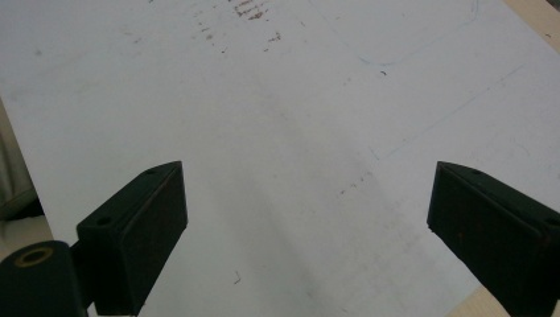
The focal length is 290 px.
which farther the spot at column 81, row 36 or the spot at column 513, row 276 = the spot at column 81, row 36
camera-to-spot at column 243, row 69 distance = 27.5 cm
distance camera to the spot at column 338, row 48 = 29.2 cm
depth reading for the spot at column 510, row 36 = 31.8 cm
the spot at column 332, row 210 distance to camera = 23.5 cm
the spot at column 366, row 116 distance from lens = 26.8 cm
